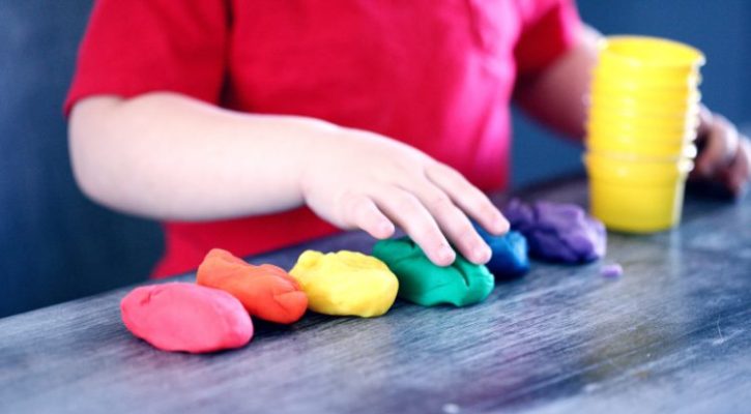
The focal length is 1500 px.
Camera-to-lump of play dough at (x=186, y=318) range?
roughly 27.0 inches

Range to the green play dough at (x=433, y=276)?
roughly 29.2 inches

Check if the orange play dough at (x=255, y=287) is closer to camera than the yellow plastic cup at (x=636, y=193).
yes

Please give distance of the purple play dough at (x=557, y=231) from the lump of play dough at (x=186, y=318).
roughly 9.0 inches

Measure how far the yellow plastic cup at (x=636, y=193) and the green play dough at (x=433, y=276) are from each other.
roughly 7.9 inches

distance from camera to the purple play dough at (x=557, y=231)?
roughly 32.2 inches

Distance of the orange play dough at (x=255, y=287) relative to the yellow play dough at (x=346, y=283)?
roughly 1.7 inches

